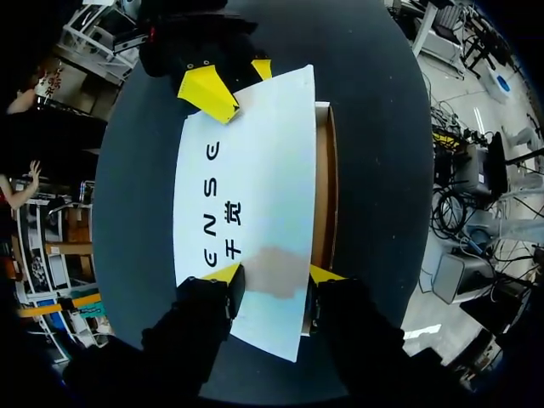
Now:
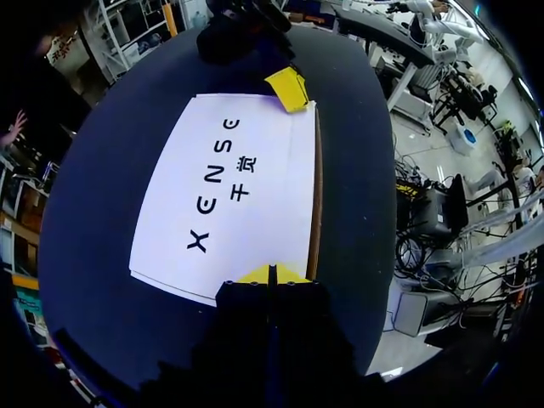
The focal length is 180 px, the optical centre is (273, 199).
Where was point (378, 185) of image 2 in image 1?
[413, 196]
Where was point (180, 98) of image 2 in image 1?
[182, 111]
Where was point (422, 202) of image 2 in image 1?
[463, 158]
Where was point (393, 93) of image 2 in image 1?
[418, 35]
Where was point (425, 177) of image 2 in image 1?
[464, 126]
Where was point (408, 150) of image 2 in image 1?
[444, 96]
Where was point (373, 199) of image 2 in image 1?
[406, 214]
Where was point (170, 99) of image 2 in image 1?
[172, 115]
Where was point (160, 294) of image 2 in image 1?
hidden
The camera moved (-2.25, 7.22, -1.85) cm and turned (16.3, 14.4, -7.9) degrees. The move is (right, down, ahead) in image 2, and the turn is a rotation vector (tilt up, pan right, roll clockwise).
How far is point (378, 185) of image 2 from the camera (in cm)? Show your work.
In image 1: (413, 196)
Lens distortion: too large to triangulate
Depth ≈ 17.8 cm
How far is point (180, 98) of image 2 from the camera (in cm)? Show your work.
In image 1: (182, 111)
Lens distortion: too large to triangulate
Depth ≈ 22.3 cm
